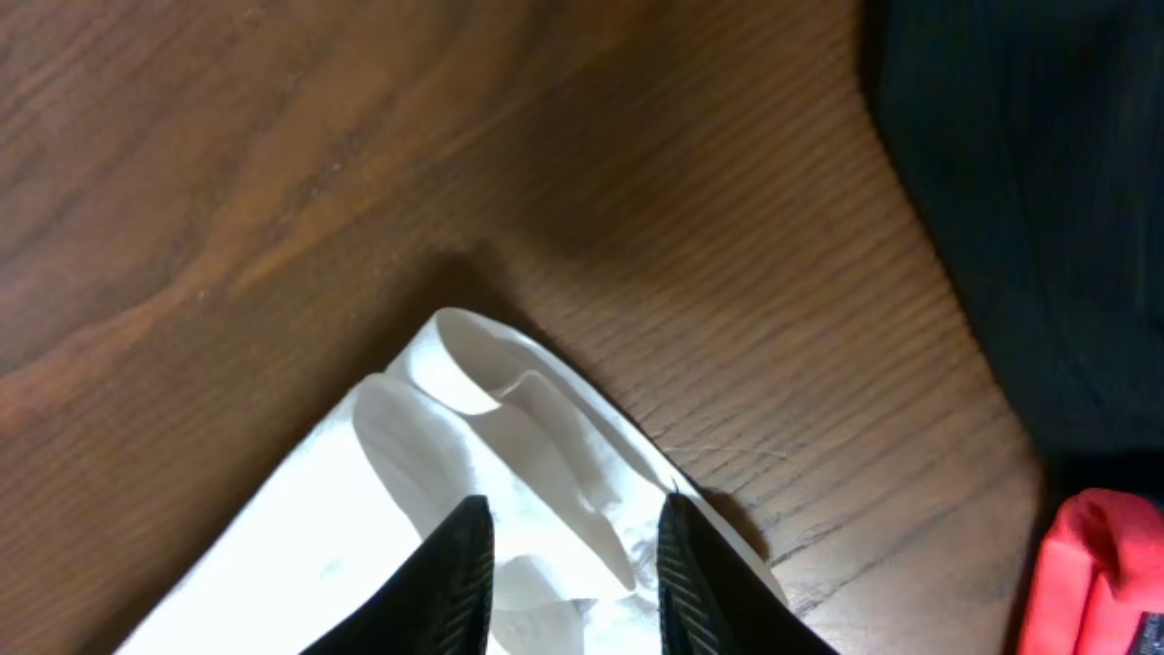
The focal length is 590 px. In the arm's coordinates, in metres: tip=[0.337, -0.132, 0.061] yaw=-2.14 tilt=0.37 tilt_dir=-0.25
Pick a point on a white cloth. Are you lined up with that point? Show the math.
White cloth: at (584, 506)
Going straight down, the gripper lands at: (608, 428)
Error right in the image: about -0.006 m
Error up in the image: about -0.020 m
Image right, in the arm's axes = (cos(yaw), sin(yaw)) = (cos(-2.14), sin(-2.14)) = (-0.539, -0.842)
Image up, in the arm's axes = (-sin(yaw), cos(yaw)) = (0.842, -0.539)
Move = error right * image right + error up * image up = -0.006 * (-0.539, -0.842) + (-0.020) * (0.842, -0.539) = (-0.014, 0.016) m
New position = tip + move = (0.337, -0.132) + (-0.014, 0.016) = (0.323, -0.116) m
Length of the move = sqrt((-0.014)^2 + 0.016^2) = 0.021 m
Lined up (within 0.02 m)? 0.021 >= 0.02, so no
